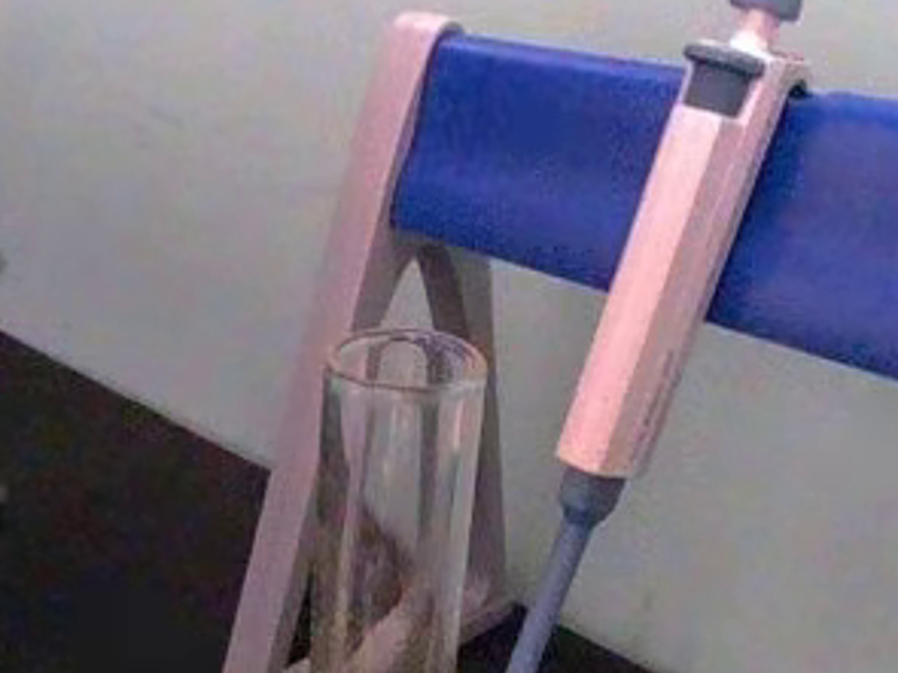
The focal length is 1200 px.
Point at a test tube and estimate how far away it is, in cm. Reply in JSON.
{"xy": [360, 625], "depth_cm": 12.6}
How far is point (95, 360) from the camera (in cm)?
79.2
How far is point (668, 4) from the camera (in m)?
0.456
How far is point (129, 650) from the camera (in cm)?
51.3
